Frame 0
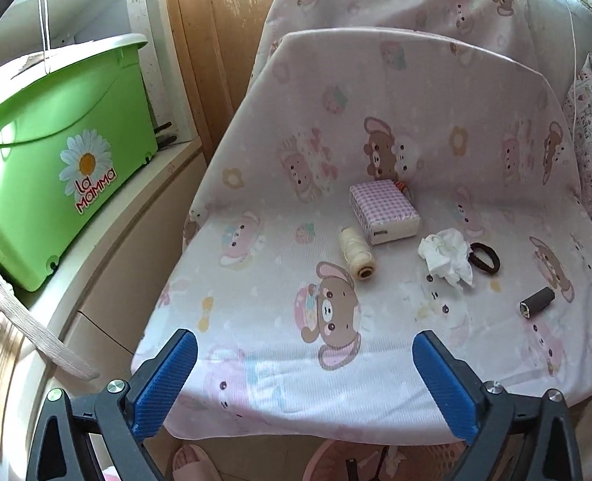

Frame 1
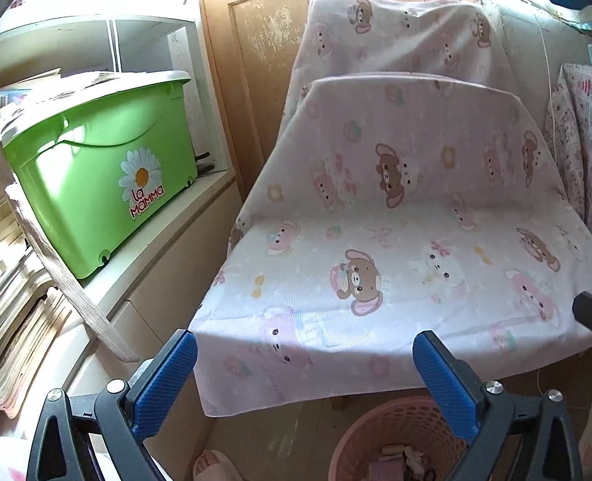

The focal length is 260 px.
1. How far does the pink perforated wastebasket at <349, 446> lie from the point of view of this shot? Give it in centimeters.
approximately 28.5 cm
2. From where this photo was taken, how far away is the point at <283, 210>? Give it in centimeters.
approximately 39.4 cm
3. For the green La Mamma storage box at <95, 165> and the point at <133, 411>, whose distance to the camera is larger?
the green La Mamma storage box at <95, 165>
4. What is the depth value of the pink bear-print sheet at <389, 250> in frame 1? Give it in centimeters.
approximately 28.9 cm
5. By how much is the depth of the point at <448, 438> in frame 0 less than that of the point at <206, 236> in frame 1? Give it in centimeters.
41.4 cm
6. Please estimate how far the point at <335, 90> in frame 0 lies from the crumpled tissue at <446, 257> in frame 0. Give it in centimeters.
approximately 19.5 cm
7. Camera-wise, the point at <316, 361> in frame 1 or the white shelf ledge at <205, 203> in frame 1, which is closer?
the point at <316, 361> in frame 1
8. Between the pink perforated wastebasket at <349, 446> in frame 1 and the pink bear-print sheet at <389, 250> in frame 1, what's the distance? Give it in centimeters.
approximately 29.5 cm
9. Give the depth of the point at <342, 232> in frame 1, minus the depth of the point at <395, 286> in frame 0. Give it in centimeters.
13.2 cm
